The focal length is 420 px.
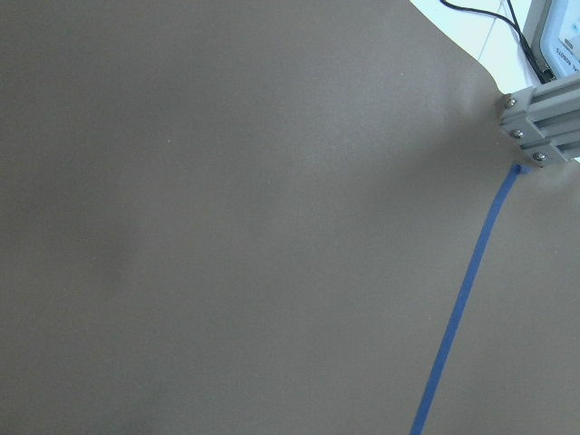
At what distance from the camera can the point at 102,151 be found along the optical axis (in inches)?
8.43

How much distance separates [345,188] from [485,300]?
5.95 inches

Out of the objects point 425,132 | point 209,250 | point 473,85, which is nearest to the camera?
point 209,250

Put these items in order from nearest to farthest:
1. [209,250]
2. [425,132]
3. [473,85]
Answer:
[209,250], [425,132], [473,85]

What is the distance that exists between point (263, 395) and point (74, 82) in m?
0.196

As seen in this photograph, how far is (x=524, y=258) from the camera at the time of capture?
1.151 feet

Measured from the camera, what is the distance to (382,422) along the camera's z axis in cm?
27.7

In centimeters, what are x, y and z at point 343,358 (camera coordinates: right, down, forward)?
(3.4, 8.9, 26.8)

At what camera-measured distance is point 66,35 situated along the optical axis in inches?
8.28

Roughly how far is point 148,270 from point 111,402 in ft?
0.219

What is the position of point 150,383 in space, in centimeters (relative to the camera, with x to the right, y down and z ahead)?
(-7.2, 8.5, 21.6)

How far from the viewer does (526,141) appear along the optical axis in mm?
346

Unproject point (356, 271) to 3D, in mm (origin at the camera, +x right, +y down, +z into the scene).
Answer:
(44, 34, 277)

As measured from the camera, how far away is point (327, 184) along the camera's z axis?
27.2cm

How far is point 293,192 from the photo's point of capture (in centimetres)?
26.1

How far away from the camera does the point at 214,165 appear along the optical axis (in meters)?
0.239

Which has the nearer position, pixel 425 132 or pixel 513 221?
pixel 425 132

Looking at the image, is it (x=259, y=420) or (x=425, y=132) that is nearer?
(x=259, y=420)

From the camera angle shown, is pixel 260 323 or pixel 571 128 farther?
pixel 571 128

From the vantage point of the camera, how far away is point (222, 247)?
23.8 cm

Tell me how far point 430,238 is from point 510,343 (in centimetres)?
11.8

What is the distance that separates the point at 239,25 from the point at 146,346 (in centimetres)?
19.0

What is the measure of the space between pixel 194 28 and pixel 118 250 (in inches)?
5.18
